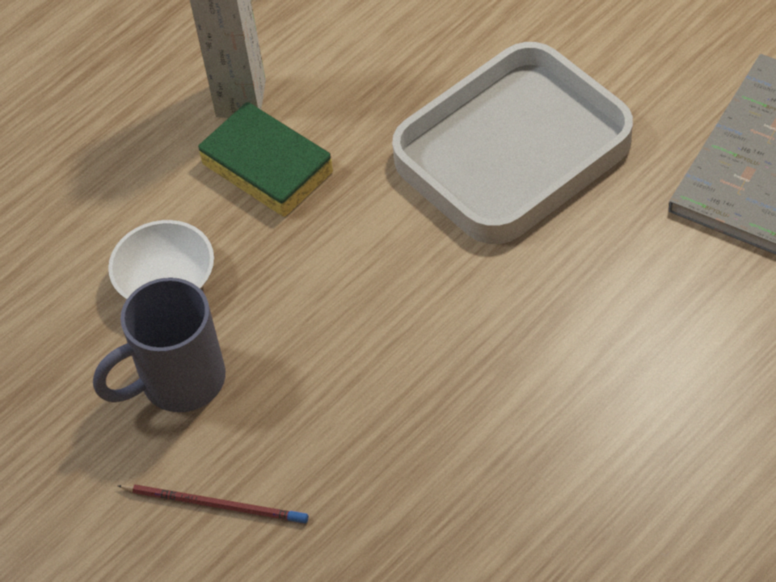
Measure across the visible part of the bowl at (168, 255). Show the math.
Actual span ~ 8.4 cm
Endpoints: (109, 264), (213, 250)
Apparent span = sqrt((213 - 109)**2 + (264 - 250)**2) = 105 px
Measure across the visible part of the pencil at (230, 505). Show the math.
Actual span ~ 14.8 cm
Endpoints: (117, 486), (307, 518)
Apparent span = sqrt((307 - 117)**2 + (518 - 486)**2) = 193 px
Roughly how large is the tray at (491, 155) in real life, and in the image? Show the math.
Actual span ~ 17.9 cm
Endpoints: (431, 201), (593, 79)
Apparent span = sqrt((593 - 431)**2 + (201 - 79)**2) = 203 px
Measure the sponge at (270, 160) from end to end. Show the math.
Actual span ~ 10.1 cm
Endpoints: (218, 126), (314, 189)
Apparent span = sqrt((314 - 218)**2 + (189 - 126)**2) = 115 px
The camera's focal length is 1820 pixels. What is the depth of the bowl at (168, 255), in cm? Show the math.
Distance = focal length * actual span / apparent span = 1820 * 8.4 / 105 = 145.6 cm
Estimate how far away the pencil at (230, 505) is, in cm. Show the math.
Distance = focal length * actual span / apparent span = 1820 * 14.8 / 193 = 139.6 cm
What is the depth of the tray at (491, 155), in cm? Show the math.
Distance = focal length * actual span / apparent span = 1820 * 17.9 / 203 = 160.5 cm
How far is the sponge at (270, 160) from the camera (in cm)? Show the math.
Distance = focal length * actual span / apparent span = 1820 * 10.1 / 115 = 159.8 cm
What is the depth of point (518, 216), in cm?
145.9
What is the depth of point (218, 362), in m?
1.394
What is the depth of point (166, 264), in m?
1.483
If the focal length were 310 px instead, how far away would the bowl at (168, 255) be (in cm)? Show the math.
Distance = focal length * actual span / apparent span = 310 * 8.4 / 105 = 24.8 cm
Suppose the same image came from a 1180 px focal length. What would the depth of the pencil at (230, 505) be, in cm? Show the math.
Distance = focal length * actual span / apparent span = 1180 * 14.8 / 193 = 90.5 cm
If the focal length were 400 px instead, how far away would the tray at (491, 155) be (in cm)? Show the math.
Distance = focal length * actual span / apparent span = 400 * 17.9 / 203 = 35.3 cm
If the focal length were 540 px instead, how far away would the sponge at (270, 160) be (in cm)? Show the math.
Distance = focal length * actual span / apparent span = 540 * 10.1 / 115 = 47.4 cm
